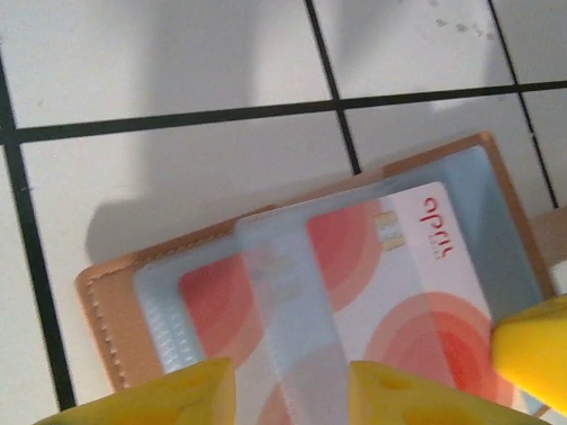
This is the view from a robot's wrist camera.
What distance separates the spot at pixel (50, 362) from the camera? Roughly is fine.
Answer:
10 centimeters
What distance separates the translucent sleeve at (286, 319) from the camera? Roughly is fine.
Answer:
12 centimeters
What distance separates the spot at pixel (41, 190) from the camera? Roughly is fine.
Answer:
11 centimeters
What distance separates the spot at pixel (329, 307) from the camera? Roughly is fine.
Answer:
12 centimeters
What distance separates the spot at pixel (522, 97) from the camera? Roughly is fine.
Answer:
20 centimeters
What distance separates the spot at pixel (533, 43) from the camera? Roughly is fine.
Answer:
21 centimeters
